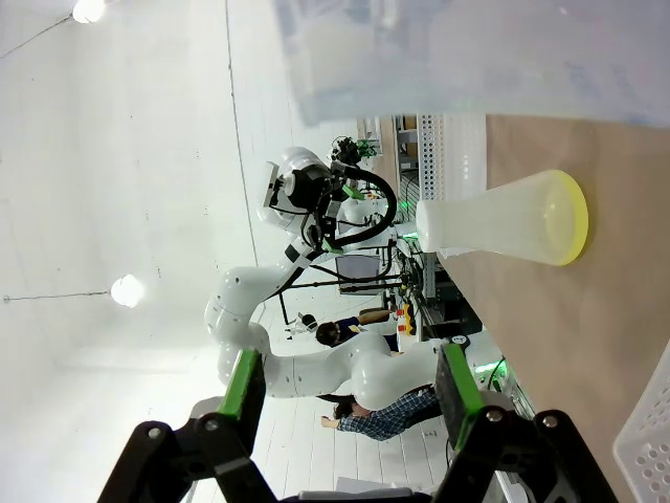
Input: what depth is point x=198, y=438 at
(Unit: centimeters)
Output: ~9.5cm
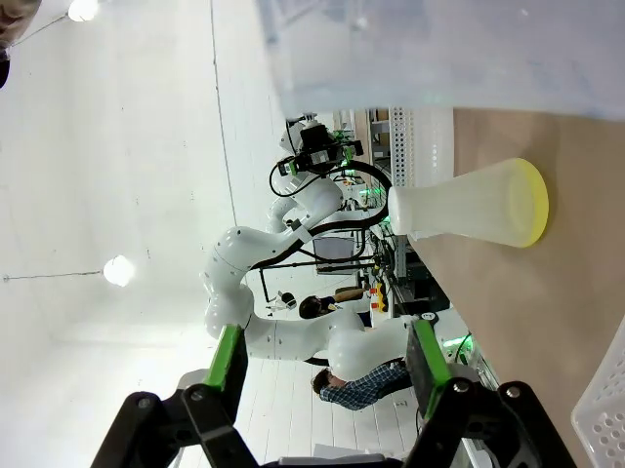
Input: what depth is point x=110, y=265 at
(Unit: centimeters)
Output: ~418.5cm
